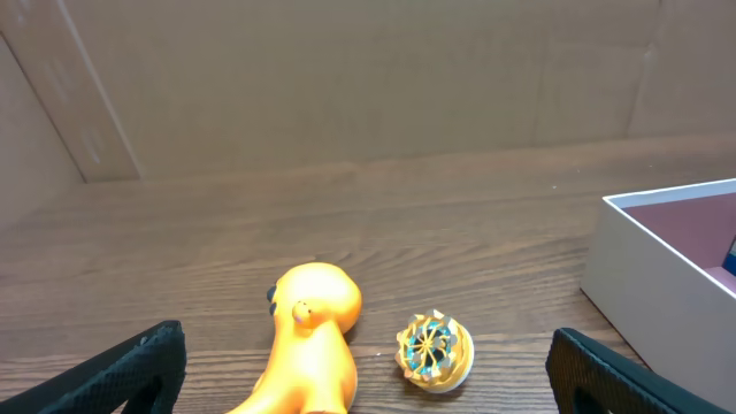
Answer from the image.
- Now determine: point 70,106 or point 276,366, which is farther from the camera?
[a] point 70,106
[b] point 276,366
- a
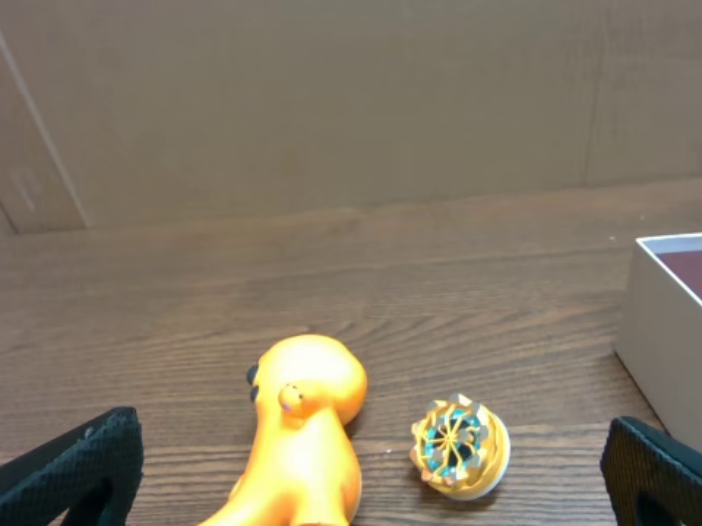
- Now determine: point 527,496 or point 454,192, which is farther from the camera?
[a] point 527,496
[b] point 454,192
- b
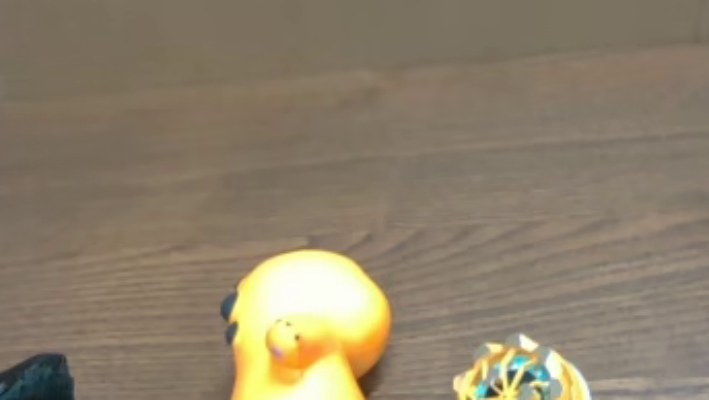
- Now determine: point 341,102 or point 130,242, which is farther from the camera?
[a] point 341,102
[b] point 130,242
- a
